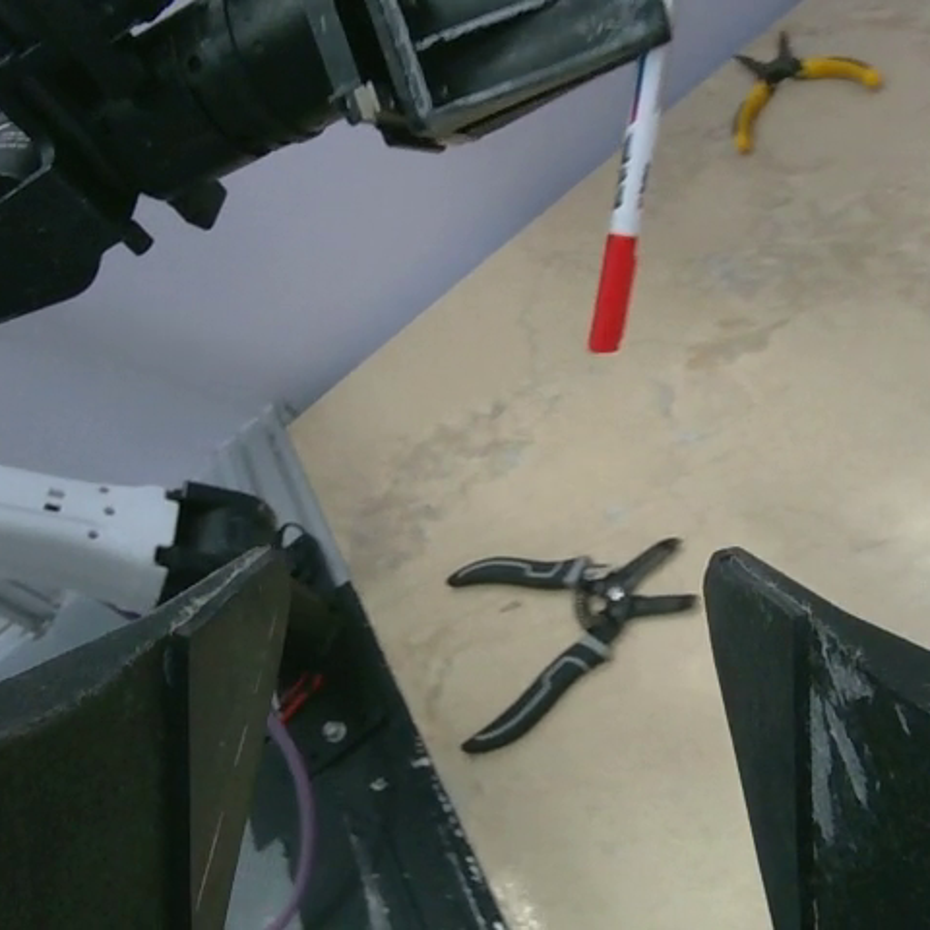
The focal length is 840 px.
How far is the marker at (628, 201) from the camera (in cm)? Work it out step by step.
Real size ≈ 9.9 cm
Edge pixels: (604, 353), (654, 49)
Apparent size = √((654 - 604)² + (353 - 49)²) = 308 px
Depth = focal length × real size / apparent size = 840 × 9.9 / 308 = 27.0 cm
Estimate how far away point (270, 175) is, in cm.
69.2
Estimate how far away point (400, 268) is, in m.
0.783
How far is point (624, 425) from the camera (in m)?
0.584
